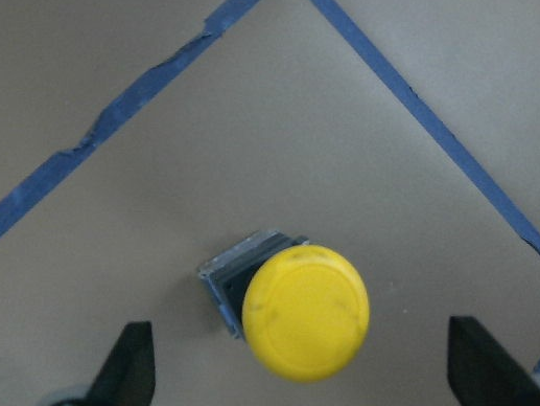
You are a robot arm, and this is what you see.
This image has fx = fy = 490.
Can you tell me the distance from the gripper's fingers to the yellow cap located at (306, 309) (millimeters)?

8 millimeters

